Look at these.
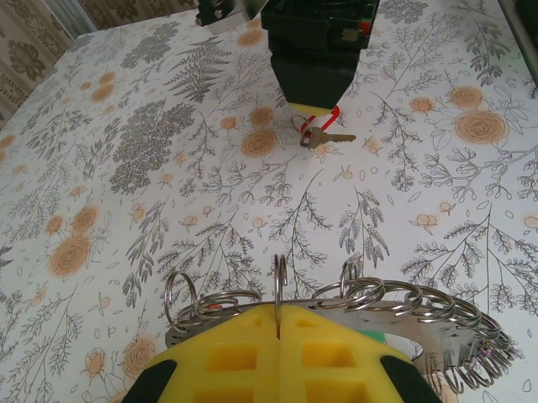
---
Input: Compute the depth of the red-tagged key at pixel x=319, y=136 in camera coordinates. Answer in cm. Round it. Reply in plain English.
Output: Depth: 32 cm.
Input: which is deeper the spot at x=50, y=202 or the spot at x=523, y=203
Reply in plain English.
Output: It would be the spot at x=50, y=202.
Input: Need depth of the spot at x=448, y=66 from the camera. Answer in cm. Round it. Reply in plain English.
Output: The depth is 33 cm.
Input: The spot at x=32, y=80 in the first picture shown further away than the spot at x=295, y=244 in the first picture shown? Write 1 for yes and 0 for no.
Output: 1
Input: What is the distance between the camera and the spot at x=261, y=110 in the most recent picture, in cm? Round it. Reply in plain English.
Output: Depth: 37 cm.
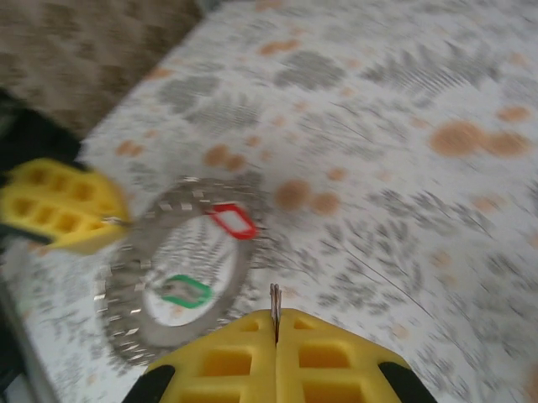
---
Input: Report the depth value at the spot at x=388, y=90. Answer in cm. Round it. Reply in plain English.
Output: Approximately 39 cm.
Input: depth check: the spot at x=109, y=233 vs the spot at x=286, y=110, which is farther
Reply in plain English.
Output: The spot at x=286, y=110.
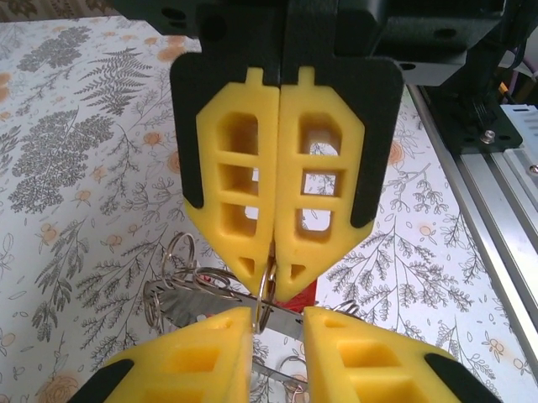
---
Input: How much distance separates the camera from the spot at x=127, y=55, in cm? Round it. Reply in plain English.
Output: Approximately 47 cm.
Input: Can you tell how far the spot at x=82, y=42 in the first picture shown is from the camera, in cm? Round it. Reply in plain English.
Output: About 63 cm.
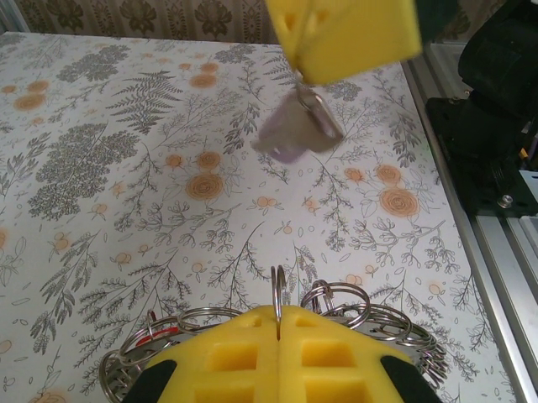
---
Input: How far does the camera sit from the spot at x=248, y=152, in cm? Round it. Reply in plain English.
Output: It's about 38 cm away.
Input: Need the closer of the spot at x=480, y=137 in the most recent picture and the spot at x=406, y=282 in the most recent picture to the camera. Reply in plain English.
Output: Should be the spot at x=406, y=282 in the most recent picture.
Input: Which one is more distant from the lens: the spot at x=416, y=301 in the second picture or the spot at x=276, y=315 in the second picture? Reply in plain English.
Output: The spot at x=416, y=301 in the second picture lies farther out.
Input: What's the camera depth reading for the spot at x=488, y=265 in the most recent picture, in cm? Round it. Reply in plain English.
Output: The spot at x=488, y=265 in the most recent picture sits about 29 cm away.
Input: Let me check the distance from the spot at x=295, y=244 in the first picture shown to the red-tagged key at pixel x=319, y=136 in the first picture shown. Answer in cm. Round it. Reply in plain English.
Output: They're about 12 cm apart.
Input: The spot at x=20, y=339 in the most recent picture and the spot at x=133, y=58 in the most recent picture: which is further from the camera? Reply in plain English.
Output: The spot at x=133, y=58 in the most recent picture, by depth.
